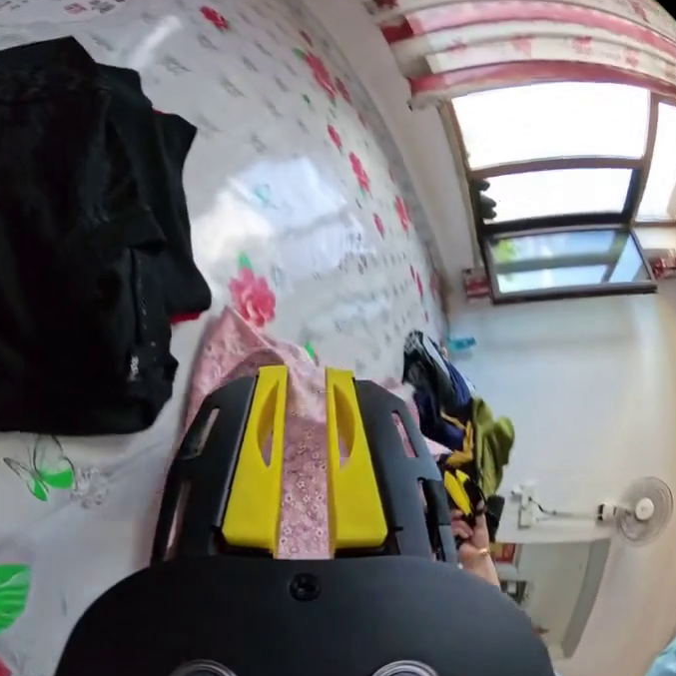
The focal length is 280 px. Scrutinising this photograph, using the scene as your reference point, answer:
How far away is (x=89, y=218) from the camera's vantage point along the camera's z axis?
0.16 meters

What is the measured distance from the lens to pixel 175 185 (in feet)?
0.88

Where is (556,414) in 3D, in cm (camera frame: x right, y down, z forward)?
(192.0, 59.7, 196.8)

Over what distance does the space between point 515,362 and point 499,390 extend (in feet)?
0.98

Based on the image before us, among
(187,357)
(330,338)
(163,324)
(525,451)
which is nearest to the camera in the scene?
(163,324)

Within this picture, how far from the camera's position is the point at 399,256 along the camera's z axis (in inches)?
53.92

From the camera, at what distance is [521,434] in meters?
2.10

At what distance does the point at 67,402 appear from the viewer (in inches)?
6.33

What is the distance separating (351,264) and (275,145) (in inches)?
15.63

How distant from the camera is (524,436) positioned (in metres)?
2.08

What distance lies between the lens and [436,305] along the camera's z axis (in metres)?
2.21

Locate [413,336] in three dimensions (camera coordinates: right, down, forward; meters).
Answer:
(0.333, -0.013, 1.217)

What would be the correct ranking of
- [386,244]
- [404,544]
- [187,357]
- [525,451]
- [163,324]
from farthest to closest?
[525,451]
[386,244]
[187,357]
[163,324]
[404,544]

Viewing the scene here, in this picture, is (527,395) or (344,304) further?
(527,395)

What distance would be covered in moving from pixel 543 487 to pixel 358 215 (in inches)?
100.83

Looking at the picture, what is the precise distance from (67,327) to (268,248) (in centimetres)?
39.2

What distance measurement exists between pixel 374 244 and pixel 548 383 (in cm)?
213.9

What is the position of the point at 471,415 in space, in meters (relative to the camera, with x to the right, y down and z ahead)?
(0.649, 0.356, 1.235)

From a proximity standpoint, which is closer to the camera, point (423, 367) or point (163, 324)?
point (163, 324)

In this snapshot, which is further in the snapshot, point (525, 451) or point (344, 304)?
point (525, 451)

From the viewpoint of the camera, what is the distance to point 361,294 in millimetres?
869

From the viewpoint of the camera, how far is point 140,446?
0.24m

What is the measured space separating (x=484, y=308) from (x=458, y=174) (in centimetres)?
133.6
